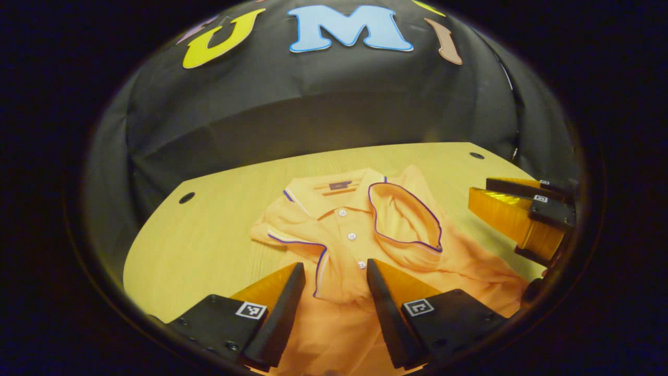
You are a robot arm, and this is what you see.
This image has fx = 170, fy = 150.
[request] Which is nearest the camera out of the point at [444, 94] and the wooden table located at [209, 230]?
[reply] Checking the point at [444, 94] against the wooden table located at [209, 230], the one with less depth is the wooden table located at [209, 230].
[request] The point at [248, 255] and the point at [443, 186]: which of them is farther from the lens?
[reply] Seen from the camera, of the point at [248, 255] and the point at [443, 186] the further one is the point at [443, 186].
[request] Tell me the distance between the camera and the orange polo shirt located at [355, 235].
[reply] The orange polo shirt located at [355, 235] sits 18.5 centimetres from the camera.
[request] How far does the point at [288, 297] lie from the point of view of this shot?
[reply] The point at [288, 297] sits 8.2 centimetres from the camera.
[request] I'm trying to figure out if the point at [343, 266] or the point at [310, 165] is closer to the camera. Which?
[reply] Between the point at [310, 165] and the point at [343, 266], the nearer to the camera turns out to be the point at [343, 266].
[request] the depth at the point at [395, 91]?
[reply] From where the picture was taken, the point at [395, 91] is about 37.3 centimetres away.
